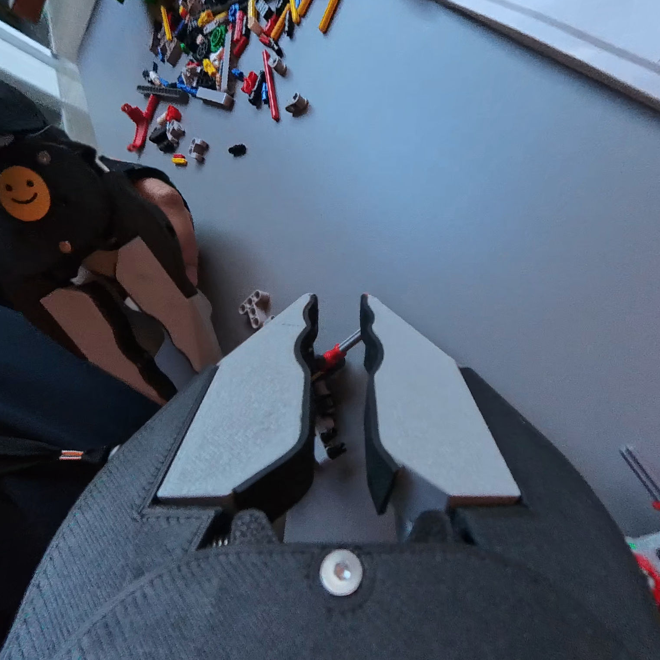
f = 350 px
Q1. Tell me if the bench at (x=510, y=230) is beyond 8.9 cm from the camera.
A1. yes

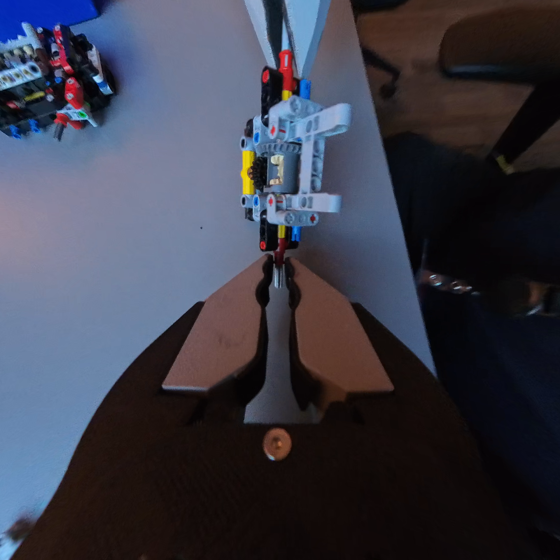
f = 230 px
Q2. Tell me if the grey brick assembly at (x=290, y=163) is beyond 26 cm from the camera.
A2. no

